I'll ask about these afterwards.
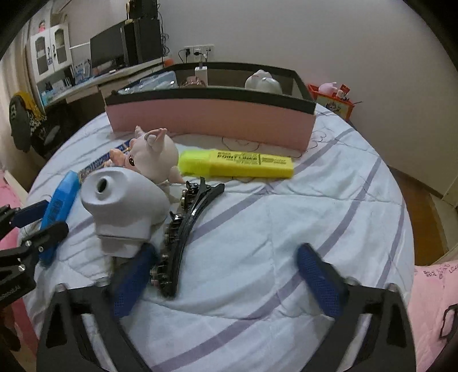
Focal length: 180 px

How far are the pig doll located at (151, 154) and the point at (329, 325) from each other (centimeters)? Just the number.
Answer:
15.1
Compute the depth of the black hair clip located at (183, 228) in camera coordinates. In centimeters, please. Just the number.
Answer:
11.0
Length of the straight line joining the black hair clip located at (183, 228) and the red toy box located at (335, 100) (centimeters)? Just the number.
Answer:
122.9
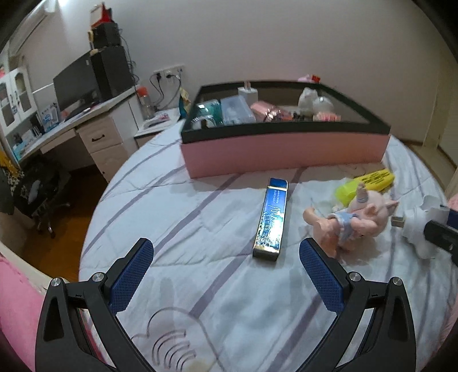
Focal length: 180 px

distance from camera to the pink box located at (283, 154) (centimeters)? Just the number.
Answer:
17.9
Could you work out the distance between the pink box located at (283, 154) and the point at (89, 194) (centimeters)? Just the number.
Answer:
176.7
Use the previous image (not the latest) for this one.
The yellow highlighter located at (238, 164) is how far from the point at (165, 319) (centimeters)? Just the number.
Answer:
12.3
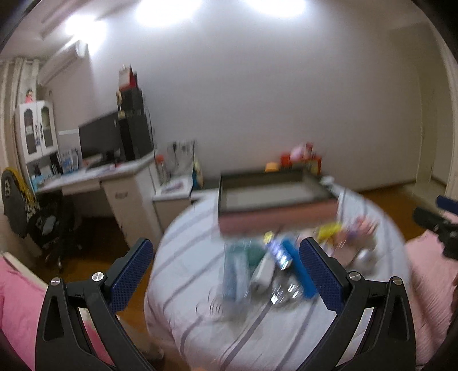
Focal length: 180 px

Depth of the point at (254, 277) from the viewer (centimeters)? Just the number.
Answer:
20.5
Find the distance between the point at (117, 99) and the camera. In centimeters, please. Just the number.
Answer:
100.9
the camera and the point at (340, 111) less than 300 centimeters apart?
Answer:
yes
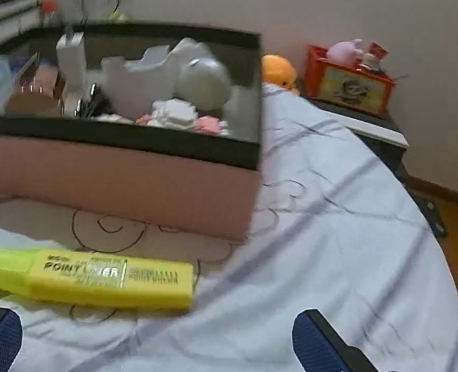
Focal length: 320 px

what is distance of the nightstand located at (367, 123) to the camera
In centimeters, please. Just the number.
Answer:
105.6
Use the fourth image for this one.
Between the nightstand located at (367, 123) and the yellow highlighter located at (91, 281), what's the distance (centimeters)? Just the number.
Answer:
111.6
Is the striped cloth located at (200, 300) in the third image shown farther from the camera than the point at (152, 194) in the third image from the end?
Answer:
yes
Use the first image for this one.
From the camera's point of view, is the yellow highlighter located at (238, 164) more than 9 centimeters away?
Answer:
yes
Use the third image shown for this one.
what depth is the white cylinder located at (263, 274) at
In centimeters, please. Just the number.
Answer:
20.8
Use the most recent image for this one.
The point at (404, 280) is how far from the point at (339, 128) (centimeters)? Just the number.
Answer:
16.3
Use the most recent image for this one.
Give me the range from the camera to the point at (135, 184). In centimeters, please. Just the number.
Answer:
15.1
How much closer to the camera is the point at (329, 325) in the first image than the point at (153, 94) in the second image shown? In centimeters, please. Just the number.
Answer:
106.6
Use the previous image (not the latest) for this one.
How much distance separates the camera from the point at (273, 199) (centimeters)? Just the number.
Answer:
46.4
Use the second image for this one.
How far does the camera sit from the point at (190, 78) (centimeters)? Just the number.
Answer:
109.6
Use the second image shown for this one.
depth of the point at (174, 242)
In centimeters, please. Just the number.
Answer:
13.7
